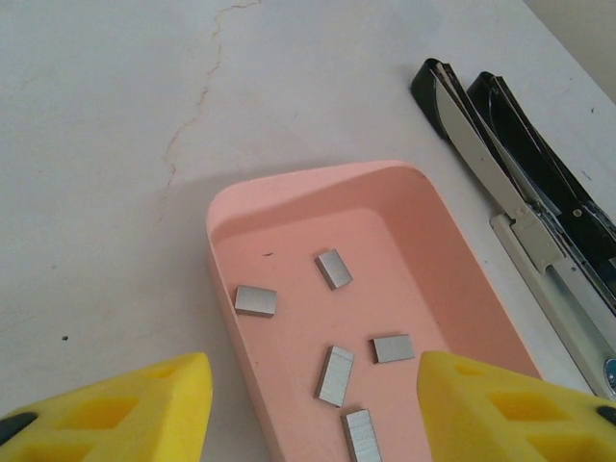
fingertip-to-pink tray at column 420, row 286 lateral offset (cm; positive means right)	6.5
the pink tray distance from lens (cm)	22.7
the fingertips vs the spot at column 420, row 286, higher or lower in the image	lower
